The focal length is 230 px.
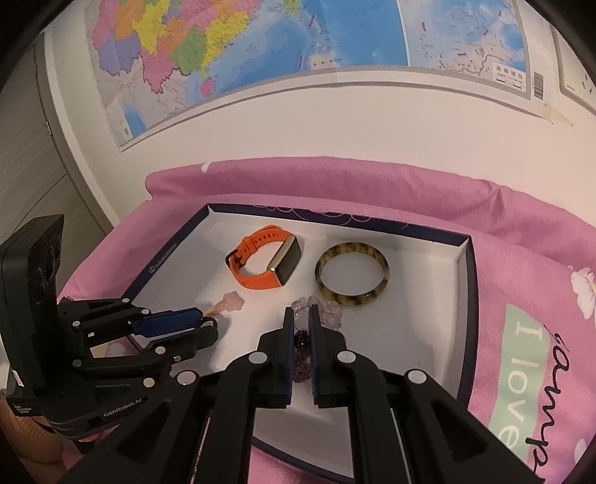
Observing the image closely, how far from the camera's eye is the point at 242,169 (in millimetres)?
326

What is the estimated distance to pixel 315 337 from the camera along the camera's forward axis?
90 mm

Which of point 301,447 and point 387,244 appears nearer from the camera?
point 301,447

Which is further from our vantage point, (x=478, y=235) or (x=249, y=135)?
(x=249, y=135)

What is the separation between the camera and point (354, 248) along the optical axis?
202 millimetres

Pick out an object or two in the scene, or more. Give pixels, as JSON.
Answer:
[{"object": "pink hair tie", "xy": [231, 303]}, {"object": "orange smart band", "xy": [262, 261]}, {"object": "dark purple bead bracelet", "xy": [301, 357]}, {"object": "mottled bangle", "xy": [351, 276]}, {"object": "clear bead bracelet", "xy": [327, 311]}, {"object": "wall map", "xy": [260, 48]}]

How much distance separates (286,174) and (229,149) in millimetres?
126

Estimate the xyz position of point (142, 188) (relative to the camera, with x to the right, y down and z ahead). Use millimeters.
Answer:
(-521, -230, 605)

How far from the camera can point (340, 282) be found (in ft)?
0.60

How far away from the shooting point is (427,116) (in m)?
0.17

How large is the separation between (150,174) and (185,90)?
291mm

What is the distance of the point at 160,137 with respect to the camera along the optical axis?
38.4 cm

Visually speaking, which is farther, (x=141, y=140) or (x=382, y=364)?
(x=141, y=140)

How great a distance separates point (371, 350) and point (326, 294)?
0.180ft

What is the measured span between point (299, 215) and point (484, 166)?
215 millimetres

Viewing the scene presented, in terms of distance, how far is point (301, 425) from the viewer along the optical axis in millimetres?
116

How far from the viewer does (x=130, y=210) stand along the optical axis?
2.716 feet

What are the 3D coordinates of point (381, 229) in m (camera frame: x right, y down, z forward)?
(0.073, -0.025, 0.190)
